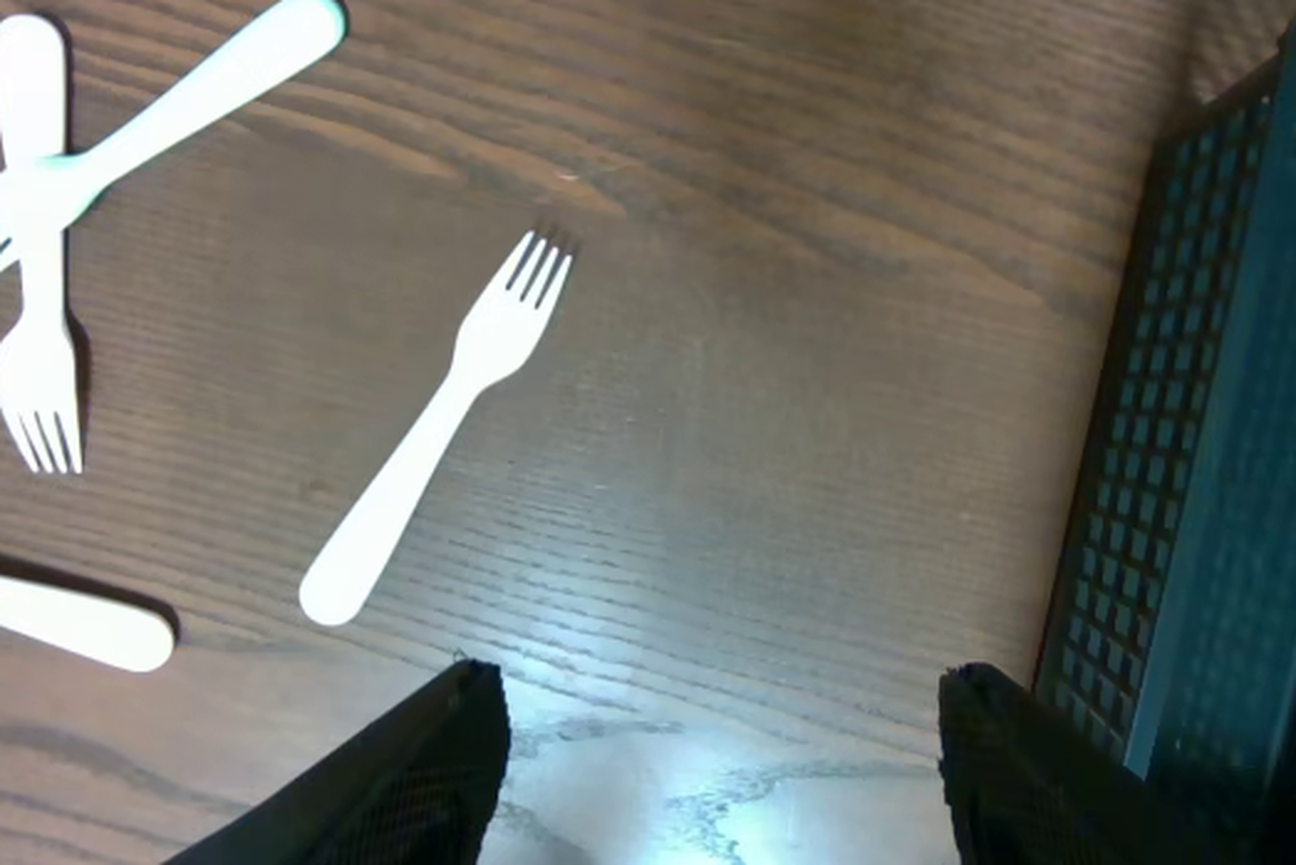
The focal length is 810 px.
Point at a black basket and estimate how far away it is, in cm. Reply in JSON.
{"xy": [1203, 469], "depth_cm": 22.6}
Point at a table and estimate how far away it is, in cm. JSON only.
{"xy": [809, 345], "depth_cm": 30.0}
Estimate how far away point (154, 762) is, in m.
0.297
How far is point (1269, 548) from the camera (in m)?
0.306
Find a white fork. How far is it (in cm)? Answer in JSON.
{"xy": [432, 432], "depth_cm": 29.4}
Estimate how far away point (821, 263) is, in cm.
29.9
